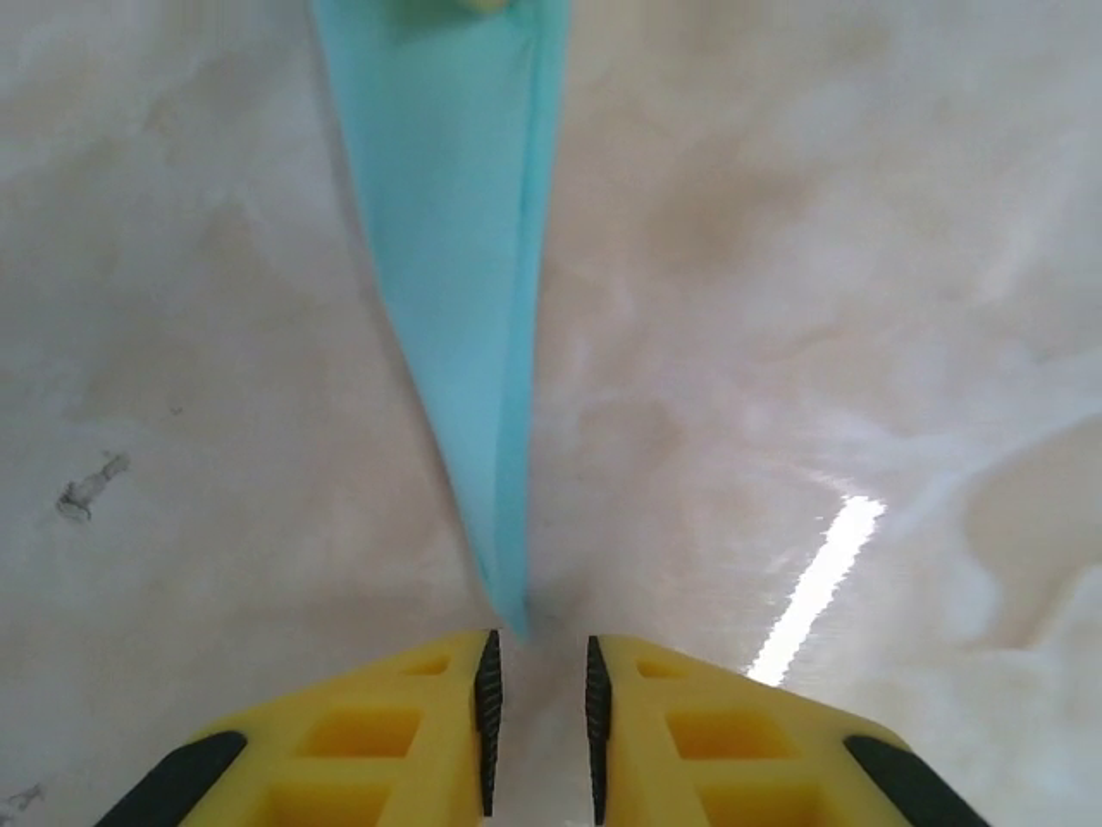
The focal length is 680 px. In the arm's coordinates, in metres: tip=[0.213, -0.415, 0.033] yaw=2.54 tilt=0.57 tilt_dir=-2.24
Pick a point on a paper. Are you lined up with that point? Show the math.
Paper: pixel (445, 90)
Where the gripper would land: (539, 637)
Offset right in the image ≈ -0.018 m
Offset up in the image ≈ 0.095 m
Image right, in the arm's axes = (cos(yaw), sin(yaw)) = (cos(2.54), sin(2.54)) = (-0.824, 0.566)
Image up, in the arm's axes = (-sin(yaw), cos(yaw)) = (-0.566, -0.824)
Move = offset right * image right + offset up * image up = -0.018 * (-0.824, 0.566) + 0.095 * (-0.566, -0.824) = (-0.039, -0.088) m
Goal = tip + move = (0.213, -0.415) + (-0.039, -0.088) = (0.174, -0.503) m
Length of the move = sqrt((-0.039)^2 + (-0.088)^2) = 0.096 m
Lined up (within 0.02 m)? 0.096 >= 0.02, so no
